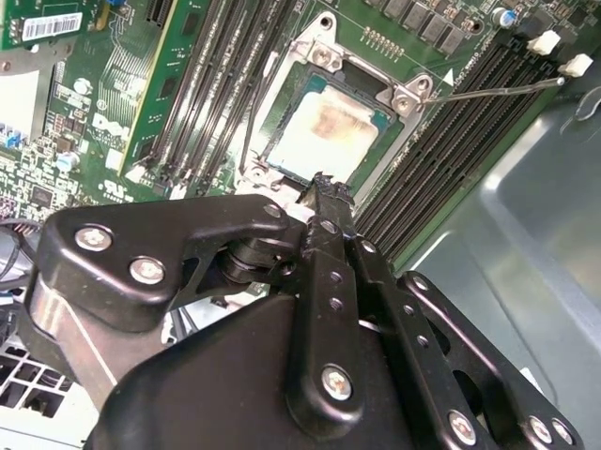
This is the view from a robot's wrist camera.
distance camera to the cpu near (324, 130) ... 18.9cm
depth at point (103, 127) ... 19.7cm
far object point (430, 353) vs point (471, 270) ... Point (471, 270)
